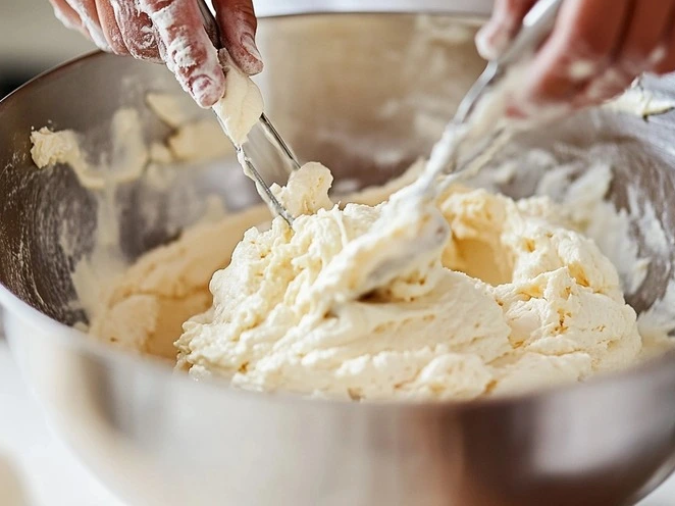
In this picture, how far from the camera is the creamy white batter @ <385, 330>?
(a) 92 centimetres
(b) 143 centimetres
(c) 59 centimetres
(c)

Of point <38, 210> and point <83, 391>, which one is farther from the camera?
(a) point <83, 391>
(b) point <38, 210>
(b)

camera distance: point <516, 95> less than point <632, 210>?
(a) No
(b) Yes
(b)

